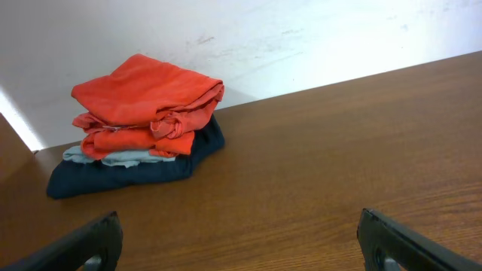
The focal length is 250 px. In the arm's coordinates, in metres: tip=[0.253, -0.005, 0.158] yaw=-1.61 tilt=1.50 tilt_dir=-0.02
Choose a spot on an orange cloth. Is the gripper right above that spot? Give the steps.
Orange cloth: pixel (149, 102)
Spot straight below the gripper: below the image
Gap right in the image ~ -0.151 m
Gap up in the image ~ 0.278 m
Image right, in the arm's axes = (cos(yaw), sin(yaw)) = (cos(-1.61), sin(-1.61)) = (-0.039, -0.999)
Image up, in the arm's axes = (-sin(yaw), cos(yaw)) = (0.999, -0.039)
Move = gap right * image right + gap up * image up = -0.151 * (-0.039, -0.999) + 0.278 * (0.999, -0.039) = (0.284, 0.140) m
Target = tip + move = (0.253, -0.005) + (0.284, 0.140) = (0.537, 0.135) m
Distance to move = sqrt(0.284**2 + 0.140**2) = 0.317 m
Lined up (within 0.02 m)? 0.317 >= 0.02, so no
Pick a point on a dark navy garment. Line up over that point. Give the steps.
Dark navy garment: pixel (77, 178)
Spot straight below the gripper: below the image
Gap right in the image ~ -0.315 m
Gap up in the image ~ 0.255 m
Image right, in the arm's axes = (cos(yaw), sin(yaw)) = (cos(-1.61), sin(-1.61)) = (-0.039, -0.999)
Image up, in the arm's axes = (-sin(yaw), cos(yaw)) = (0.999, -0.039)
Move = gap right * image right + gap up * image up = -0.315 * (-0.039, -0.999) + 0.255 * (0.999, -0.039) = (0.267, 0.305) m
Target = tip + move = (0.253, -0.005) + (0.267, 0.305) = (0.520, 0.300) m
Distance to move = sqrt(0.267**2 + 0.305**2) = 0.405 m
Lined up already (within 0.02 m)? 0.405 >= 0.02, so no
